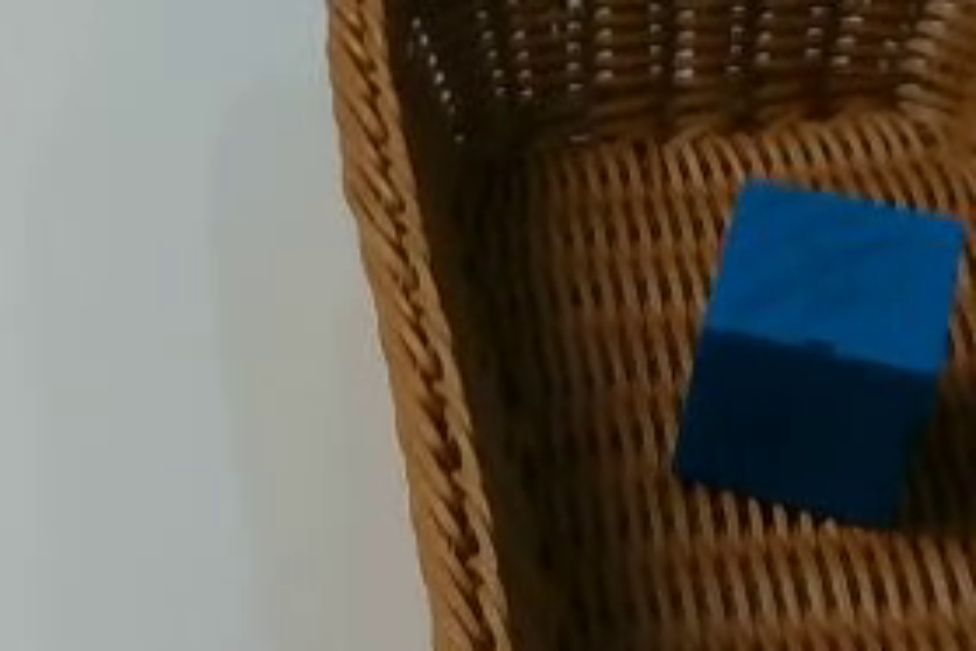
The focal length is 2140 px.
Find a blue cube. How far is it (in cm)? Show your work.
Pixel: (823, 348)
Opposite edges: (788, 504), (855, 200)
Apparent size = sqrt((855 - 788)^2 + (504 - 200)^2) = 311 px
Actual size: about 7.1 cm
Depth = focal length * actual size / apparent size = 2140 * 7.1 / 311 = 48.9 cm
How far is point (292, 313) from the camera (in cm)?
56.5
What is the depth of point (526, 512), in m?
0.505
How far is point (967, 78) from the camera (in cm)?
57.5
